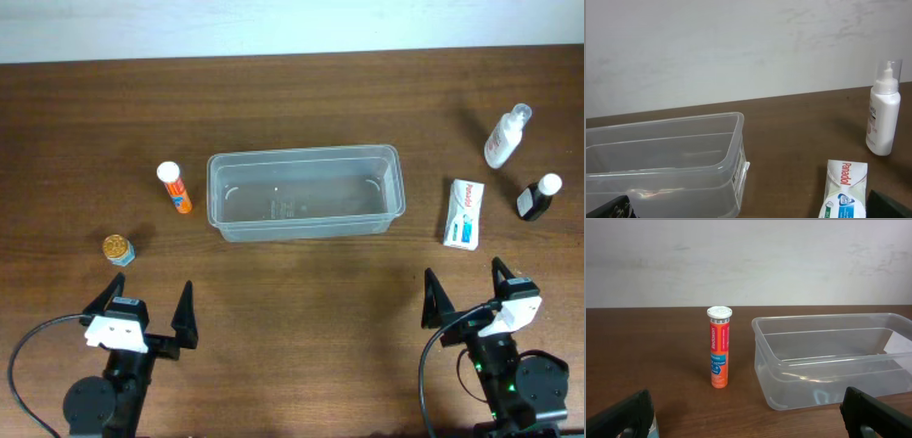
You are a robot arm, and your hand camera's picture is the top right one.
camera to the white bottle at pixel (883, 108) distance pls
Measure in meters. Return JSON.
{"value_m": 0.305}
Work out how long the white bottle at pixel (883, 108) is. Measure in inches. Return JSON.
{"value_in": 5.5}
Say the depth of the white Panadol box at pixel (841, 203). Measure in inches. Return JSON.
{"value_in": 9.7}
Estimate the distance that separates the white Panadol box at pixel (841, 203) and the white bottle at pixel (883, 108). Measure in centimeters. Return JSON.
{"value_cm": 14.8}
